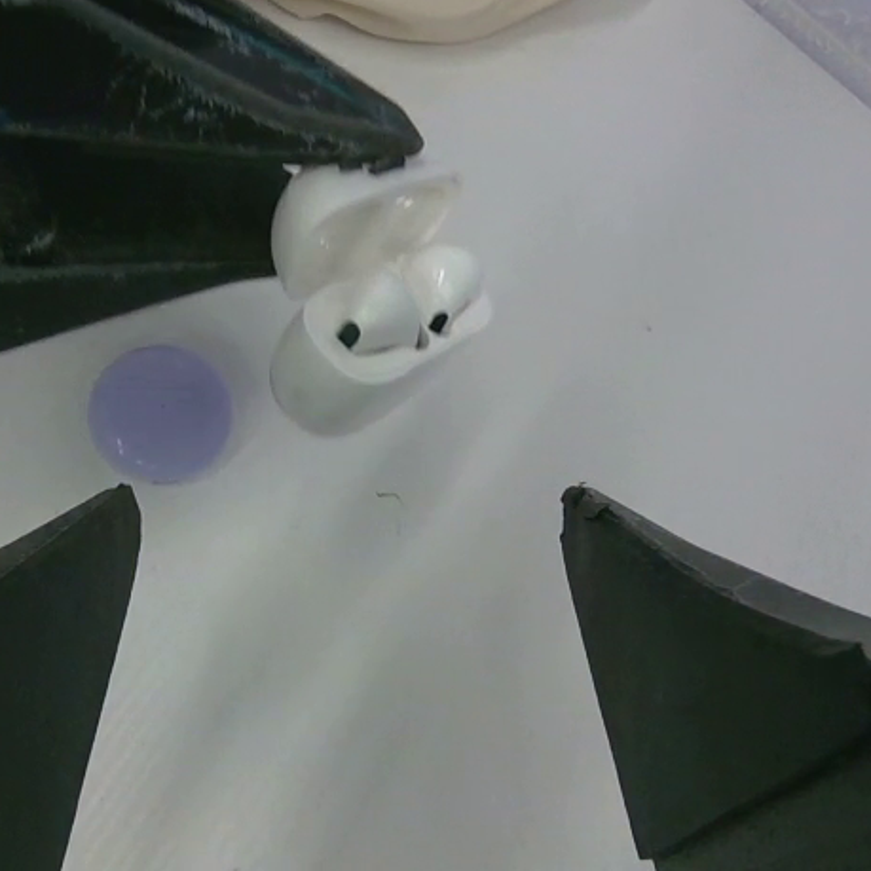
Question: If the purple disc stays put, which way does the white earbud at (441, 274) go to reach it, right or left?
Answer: left

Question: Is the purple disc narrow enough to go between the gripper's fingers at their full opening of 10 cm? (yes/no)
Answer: yes

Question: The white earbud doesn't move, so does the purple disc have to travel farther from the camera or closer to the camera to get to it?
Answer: closer

